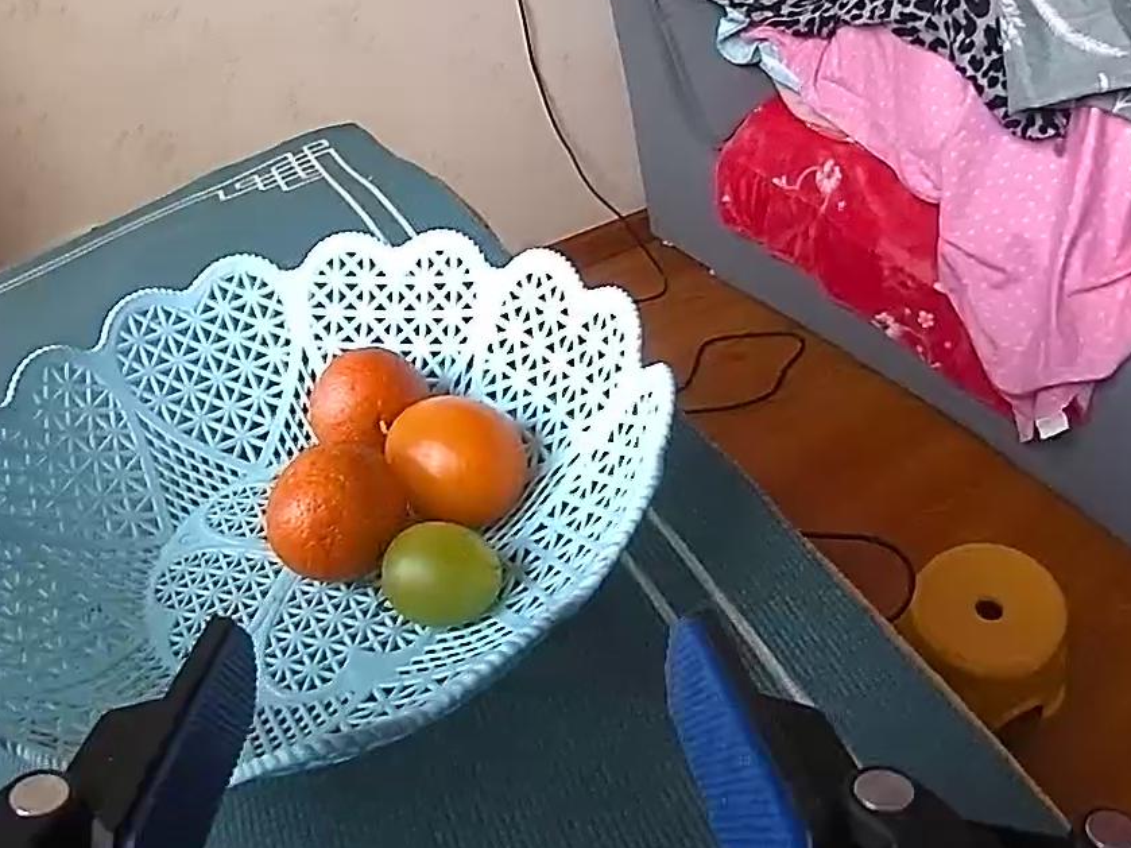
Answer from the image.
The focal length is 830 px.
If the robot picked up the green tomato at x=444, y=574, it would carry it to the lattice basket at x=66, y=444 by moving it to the left in the frame.
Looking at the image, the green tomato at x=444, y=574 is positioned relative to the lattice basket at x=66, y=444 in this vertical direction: down.
